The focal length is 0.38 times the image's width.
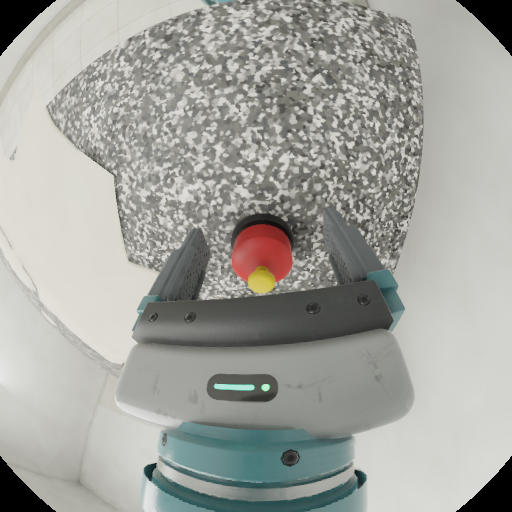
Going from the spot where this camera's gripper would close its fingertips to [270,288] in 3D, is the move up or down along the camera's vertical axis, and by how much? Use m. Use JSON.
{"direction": "down", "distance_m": 0.045}

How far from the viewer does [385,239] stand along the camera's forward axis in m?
0.196

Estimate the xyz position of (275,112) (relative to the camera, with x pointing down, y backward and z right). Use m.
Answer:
(-0.117, -0.129, 0.016)

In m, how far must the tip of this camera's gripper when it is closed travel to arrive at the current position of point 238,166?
0.064

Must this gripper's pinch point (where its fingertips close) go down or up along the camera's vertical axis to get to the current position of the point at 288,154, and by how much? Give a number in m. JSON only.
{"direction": "up", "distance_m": 0.069}

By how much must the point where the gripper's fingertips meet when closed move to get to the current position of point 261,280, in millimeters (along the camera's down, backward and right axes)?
(37, 2, -1)

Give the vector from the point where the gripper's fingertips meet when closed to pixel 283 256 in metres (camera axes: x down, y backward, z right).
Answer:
(0.019, -0.013, 0.018)

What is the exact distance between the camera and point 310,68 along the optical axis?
0.102m

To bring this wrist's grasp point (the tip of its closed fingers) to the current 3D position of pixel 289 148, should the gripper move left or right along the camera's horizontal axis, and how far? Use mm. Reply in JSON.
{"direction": "right", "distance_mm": 23}

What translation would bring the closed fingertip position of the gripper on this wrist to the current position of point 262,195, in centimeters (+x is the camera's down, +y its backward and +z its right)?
(-3.8, -2.3, 0.0)

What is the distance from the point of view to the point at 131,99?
0.114 m

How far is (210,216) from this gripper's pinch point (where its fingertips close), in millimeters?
67

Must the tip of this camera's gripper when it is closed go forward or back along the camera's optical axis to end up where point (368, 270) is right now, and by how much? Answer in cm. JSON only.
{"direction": "back", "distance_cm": 7.4}

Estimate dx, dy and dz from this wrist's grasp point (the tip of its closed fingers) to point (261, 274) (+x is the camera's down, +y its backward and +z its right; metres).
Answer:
(0.033, 0.003, -0.001)

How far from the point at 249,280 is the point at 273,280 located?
0.062 ft

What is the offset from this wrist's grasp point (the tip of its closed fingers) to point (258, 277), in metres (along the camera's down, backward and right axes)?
(0.035, 0.003, -0.004)

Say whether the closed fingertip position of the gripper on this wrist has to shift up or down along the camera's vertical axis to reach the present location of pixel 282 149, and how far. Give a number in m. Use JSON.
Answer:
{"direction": "up", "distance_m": 0.072}

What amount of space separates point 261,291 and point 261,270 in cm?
1.9

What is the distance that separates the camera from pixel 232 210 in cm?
18.6

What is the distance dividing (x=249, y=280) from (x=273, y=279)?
0.019m
